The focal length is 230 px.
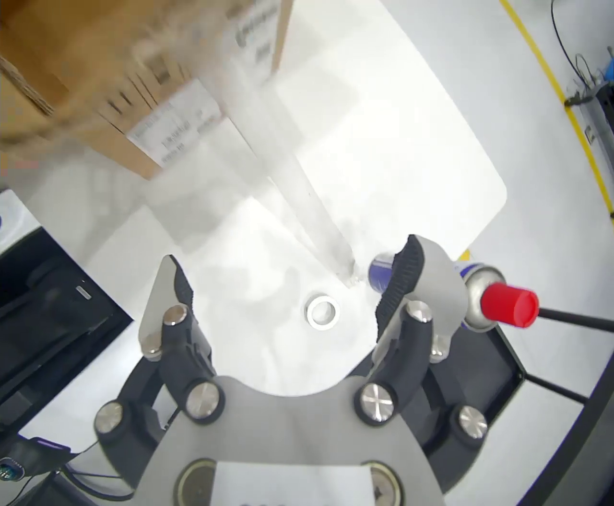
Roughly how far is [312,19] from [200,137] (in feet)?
0.852

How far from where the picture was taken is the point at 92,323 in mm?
567

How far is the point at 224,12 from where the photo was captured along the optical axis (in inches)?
6.37

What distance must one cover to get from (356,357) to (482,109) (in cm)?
155.1

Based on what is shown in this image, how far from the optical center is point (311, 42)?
334 millimetres

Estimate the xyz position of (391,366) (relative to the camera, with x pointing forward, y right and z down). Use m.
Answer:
(0.066, 0.028, 0.037)

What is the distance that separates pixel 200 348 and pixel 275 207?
258 mm

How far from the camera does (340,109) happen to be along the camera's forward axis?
34.4 cm

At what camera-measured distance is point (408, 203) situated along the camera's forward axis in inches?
14.52

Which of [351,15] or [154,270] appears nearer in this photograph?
[154,270]

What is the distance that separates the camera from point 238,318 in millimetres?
316

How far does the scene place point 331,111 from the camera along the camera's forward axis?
1.118 ft

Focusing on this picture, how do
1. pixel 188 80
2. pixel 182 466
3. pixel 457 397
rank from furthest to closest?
pixel 188 80, pixel 457 397, pixel 182 466

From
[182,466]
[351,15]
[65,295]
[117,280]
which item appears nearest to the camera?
[182,466]

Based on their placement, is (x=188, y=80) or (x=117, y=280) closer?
(x=188, y=80)

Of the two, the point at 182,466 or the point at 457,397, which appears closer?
the point at 182,466

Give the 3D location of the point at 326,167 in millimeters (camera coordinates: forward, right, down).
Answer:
(339, 44, -112)

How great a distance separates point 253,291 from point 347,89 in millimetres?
336

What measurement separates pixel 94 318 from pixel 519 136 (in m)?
2.136

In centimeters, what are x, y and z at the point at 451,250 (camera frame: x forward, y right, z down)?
(38.6, 27.0, 1.5)

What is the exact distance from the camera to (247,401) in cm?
5.8

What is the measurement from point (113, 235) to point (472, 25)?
6.547 feet

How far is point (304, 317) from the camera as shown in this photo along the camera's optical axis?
33.3 cm
